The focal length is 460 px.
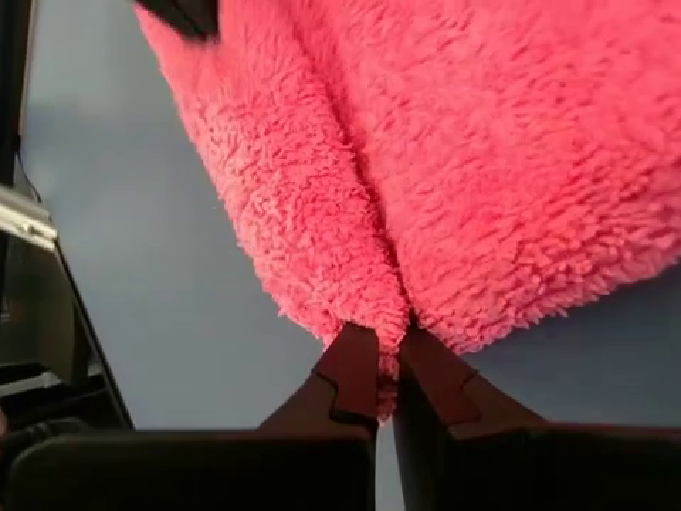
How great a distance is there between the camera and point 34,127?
0.360 meters

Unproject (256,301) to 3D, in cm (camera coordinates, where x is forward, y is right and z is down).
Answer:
(17.6, -3.3, 1.8)

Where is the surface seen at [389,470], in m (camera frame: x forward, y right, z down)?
(0.142, 0.015, 0.067)

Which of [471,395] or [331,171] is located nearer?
[471,395]

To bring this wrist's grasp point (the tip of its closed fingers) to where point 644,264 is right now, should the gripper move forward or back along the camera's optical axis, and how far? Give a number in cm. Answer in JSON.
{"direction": "back", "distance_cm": 2.3}

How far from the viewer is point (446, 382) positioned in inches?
2.79

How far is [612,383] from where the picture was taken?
9.6 centimetres

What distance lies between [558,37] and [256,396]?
0.155 meters

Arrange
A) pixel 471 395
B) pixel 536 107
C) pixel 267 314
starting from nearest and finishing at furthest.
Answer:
pixel 471 395, pixel 536 107, pixel 267 314

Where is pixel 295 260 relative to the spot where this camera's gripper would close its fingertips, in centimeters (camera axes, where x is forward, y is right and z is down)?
(0.5, -2.0, -1.8)

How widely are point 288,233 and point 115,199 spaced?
0.187 metres

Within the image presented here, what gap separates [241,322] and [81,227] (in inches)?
7.42

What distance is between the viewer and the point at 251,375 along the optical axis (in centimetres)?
18.3

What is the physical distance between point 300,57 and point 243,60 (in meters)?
0.017

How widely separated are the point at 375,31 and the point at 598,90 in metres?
0.056

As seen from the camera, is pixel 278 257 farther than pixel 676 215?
Yes

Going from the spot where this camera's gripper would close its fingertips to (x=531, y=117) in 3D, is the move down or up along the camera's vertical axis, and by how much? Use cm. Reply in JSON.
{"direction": "up", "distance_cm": 4.7}

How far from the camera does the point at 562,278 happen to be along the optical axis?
9.1 centimetres

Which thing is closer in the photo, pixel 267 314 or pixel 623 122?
pixel 623 122

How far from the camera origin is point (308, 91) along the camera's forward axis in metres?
0.122

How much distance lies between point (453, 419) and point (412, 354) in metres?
0.021

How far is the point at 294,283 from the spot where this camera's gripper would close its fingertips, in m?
0.024

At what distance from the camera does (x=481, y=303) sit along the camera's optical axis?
9.7 centimetres

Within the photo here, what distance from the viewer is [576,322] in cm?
10.1

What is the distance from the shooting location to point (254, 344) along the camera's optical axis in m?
0.179

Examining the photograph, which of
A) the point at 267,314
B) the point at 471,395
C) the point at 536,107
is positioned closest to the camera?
the point at 471,395

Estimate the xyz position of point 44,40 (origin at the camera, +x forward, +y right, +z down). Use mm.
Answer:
(326, -215, -156)
